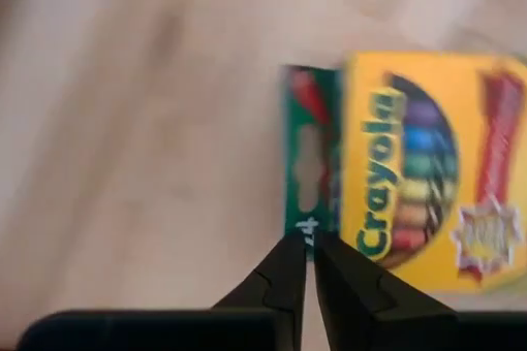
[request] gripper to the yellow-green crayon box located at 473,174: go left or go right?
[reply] Confirmed: right.
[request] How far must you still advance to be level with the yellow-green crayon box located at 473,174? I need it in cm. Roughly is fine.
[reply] About 1cm along the axis.
